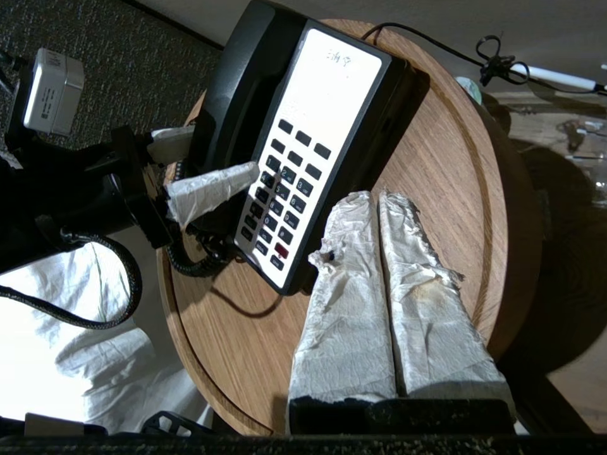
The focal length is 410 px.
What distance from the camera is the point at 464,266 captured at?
0.27m

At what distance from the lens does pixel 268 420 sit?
40.2 centimetres

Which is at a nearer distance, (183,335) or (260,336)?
(260,336)

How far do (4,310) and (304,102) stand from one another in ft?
1.85

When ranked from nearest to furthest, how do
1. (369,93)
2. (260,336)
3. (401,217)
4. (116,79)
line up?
(401,217) < (369,93) < (260,336) < (116,79)

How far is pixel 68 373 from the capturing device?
2.131 ft

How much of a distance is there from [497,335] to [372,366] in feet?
0.73

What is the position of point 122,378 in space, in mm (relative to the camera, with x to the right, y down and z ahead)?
(-300, 254, 708)

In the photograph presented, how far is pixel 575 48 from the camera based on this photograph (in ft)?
1.59

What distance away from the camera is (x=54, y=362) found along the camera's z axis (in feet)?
2.08

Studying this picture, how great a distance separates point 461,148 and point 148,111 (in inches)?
19.87

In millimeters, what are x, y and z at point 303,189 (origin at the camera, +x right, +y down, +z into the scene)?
(1, -29, 321)

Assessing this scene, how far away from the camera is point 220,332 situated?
0.46 m

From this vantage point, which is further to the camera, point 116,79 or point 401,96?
point 116,79

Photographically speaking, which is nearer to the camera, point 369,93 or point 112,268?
point 369,93

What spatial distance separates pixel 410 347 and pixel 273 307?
1.098 ft

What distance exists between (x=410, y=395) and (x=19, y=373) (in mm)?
791

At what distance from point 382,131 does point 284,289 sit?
0.15 metres

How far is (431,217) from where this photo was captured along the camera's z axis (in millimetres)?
291

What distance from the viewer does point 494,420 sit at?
0.06 m

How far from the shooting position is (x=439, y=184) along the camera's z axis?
0.29 m

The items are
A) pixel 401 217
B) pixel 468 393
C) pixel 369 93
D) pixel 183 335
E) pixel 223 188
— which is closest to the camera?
pixel 468 393

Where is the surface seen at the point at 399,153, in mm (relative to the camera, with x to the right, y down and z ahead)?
(73, -57, 309)
